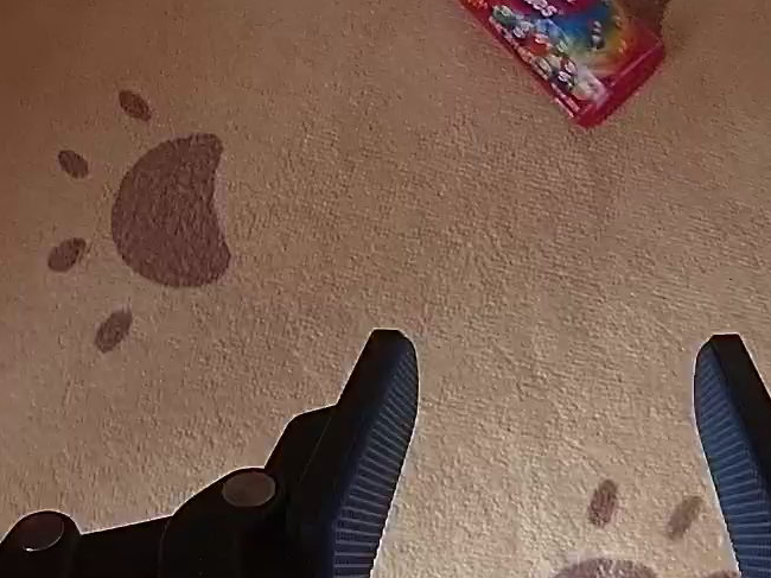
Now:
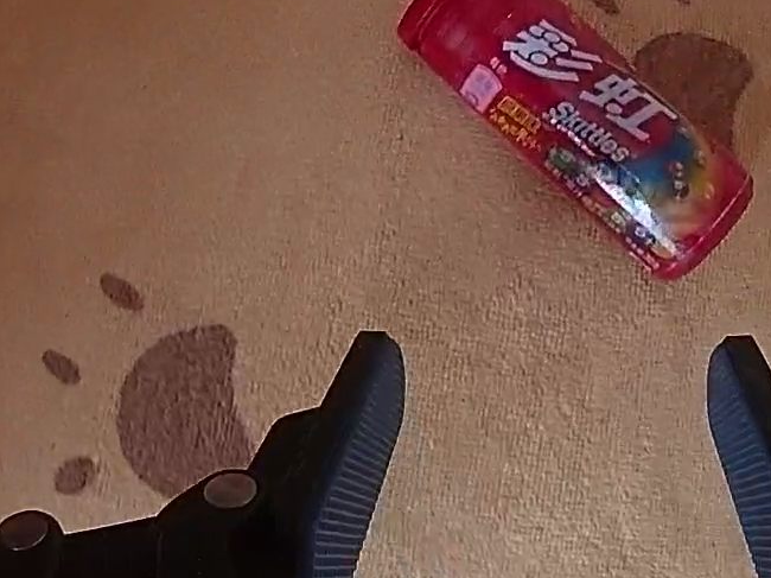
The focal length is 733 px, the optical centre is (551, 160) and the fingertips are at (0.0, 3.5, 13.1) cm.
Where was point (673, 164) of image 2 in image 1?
[593, 23]
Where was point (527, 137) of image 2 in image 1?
out of view
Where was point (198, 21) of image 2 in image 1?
out of view
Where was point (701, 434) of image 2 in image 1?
[612, 276]
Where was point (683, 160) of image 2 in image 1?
[602, 21]
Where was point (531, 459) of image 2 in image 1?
[457, 271]
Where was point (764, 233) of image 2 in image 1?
[682, 111]
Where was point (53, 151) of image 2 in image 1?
out of view
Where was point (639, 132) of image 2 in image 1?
out of view
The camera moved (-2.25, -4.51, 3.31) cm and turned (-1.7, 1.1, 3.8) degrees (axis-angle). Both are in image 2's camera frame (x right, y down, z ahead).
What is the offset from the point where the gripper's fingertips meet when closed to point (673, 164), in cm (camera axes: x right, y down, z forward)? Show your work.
Same point in image 1: (593, 23)
Lens distortion: small
With the camera's turn undone = (593, 23) rotated by (1.7, -1.1, -3.8) degrees = (569, -2)
Shift in y = -2 − 164 = -166 px
Pixels from centre = -2 − 160 = -162 px
Depth = (focal length × move down − pixels from centre × move ahead) ÷ shift = (733 × (-4.51) − (-162) × 3.31) ÷ (-166) = (-3305.83 − (-536.22)) ÷ (-166) = -2769.61 ÷ (-166) = 16.7 cm
Right of the camera = (x − centre x) × depth ÷ focal length = (673 − 551) × 16.7 ÷ 733 = 2.8 cm
Down from the camera = (y − centre y) × depth ÷ focal length = (164 − 160) × 16.7 ÷ 733 = 0.1 cm
Offset = (right, down, depth) − fingertips = (2.8, 0.1, 16.7) − (0.0, 3.5, 13.1) = (2.8, -3.4, 3.6) cm
Between the fingers? no
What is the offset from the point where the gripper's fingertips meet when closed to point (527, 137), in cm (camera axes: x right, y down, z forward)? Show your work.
Same point in image 1: out of view, so can't triangulate
Depth by eye ≈ 16.8 cm
Right of the camera = (x − centre x) × depth ÷ focal length = (527 − 551) × 16.8 ÷ 733 = -0.6 cm
Down from the camera = (y − centre y) × depth ÷ focal length = (137 − 160) × 16.8 ÷ 733 = -0.5 cm
Offset = (right, down, depth) − fingertips = (-0.6, -0.5, 16.8) − (0.0, 3.5, 13.1) = (-0.6, -4.0, 3.7) cm
Between the fingers? no
